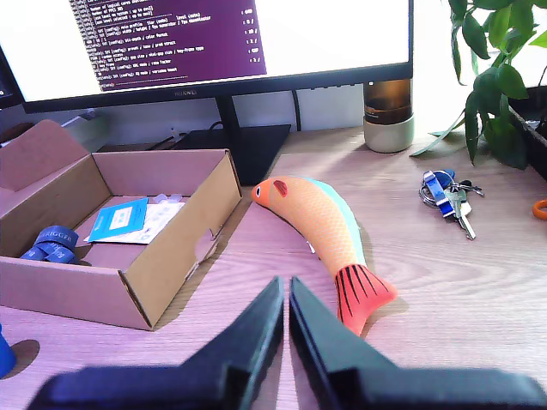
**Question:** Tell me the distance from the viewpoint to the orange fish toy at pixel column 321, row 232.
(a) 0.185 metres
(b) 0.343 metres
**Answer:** b

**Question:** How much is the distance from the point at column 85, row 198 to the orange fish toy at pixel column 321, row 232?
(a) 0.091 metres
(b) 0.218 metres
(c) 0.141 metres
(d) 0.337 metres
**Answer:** d

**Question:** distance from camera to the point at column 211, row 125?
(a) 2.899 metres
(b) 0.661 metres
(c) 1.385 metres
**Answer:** b

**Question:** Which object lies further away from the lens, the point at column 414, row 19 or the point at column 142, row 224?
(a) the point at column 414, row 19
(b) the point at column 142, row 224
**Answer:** b

